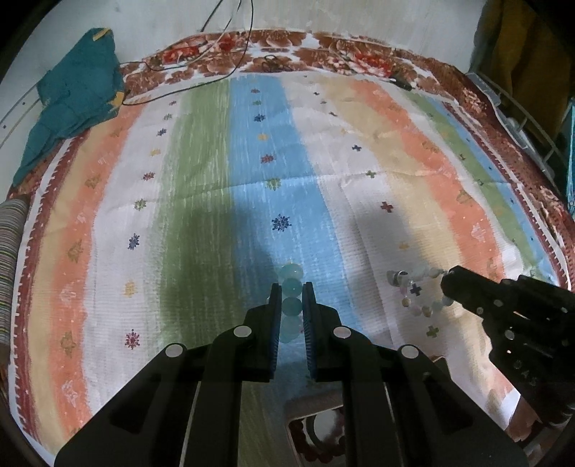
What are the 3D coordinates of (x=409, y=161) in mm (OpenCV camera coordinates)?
(208, -135, 335)

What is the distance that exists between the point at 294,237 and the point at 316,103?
32.1cm

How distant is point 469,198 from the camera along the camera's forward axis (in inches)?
12.44

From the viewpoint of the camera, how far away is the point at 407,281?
0.763ft

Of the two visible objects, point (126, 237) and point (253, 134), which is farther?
point (253, 134)

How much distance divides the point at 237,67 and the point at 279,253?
1.908 ft

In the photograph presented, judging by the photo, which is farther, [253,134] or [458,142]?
[458,142]

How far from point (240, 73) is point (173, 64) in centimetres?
27.5

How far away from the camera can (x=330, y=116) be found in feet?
1.24

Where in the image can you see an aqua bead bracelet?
[292,272]

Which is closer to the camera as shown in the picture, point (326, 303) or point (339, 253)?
point (326, 303)

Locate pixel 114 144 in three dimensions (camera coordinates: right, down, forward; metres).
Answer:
(-0.362, -0.190, 0.313)

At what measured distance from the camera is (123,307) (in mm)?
186

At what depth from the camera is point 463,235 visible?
0.903 feet

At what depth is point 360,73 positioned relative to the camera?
21.07 inches

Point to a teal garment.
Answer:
(75,104)

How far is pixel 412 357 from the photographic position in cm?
6.0

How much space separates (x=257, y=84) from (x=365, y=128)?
281 millimetres

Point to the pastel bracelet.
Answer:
(413, 291)

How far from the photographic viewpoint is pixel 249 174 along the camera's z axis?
0.958 feet
